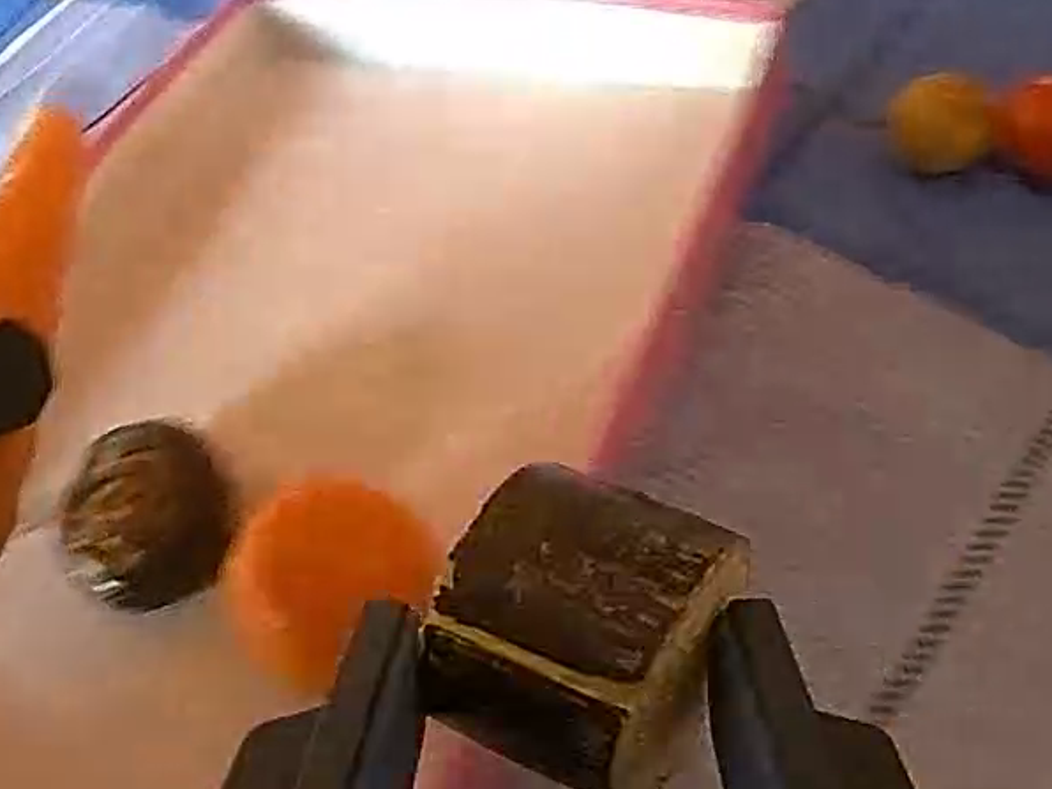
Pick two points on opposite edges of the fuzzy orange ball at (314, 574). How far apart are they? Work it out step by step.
Real span ≈ 3.9 cm
Edges: (243, 638), (400, 499)
Span in the image = √((400 - 243)² + (638 - 499)²) = 210 px
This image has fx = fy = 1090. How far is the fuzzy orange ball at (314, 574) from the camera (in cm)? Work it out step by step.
Distance from the camera = focal length · real span / span in the image = 1090 · 3.9 / 210 = 20.2 cm
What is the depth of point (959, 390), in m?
0.222
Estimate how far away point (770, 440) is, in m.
0.224
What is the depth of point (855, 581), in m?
0.199
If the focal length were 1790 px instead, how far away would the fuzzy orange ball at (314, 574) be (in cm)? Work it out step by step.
Distance from the camera = focal length · real span / span in the image = 1790 · 3.9 / 210 = 33.2 cm
